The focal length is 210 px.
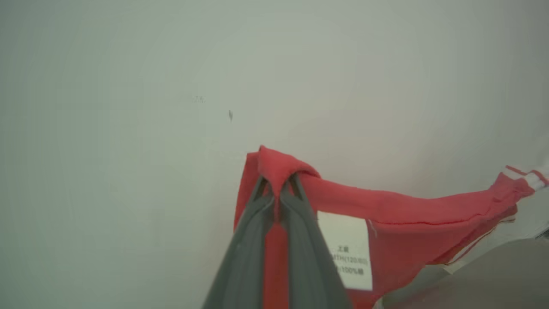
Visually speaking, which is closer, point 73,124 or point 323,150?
point 73,124

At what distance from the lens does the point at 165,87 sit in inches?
7.42

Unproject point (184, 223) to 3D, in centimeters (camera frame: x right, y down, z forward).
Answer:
(-10.2, 6.8, 23.0)

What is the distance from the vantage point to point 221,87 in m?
0.20

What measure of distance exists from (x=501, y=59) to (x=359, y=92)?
357 mm

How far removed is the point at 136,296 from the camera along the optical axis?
0.772ft

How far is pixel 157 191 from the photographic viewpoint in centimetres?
21.1

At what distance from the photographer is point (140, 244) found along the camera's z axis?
22.0 cm

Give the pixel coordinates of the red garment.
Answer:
[386, 206]

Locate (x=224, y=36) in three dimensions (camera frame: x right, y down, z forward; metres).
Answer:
(-0.048, -0.121, 0.195)

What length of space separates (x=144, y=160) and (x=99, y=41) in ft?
0.35

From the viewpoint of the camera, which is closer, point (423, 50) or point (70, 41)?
point (70, 41)

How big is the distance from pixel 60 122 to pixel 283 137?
0.21 metres

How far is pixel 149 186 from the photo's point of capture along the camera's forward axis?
20.7cm

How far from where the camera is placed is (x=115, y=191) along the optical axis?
19.7 cm

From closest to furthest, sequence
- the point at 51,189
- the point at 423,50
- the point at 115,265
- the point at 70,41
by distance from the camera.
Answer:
the point at 70,41 → the point at 51,189 → the point at 115,265 → the point at 423,50

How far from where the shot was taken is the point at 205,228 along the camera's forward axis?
0.790ft

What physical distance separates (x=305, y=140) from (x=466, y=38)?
32.1 centimetres
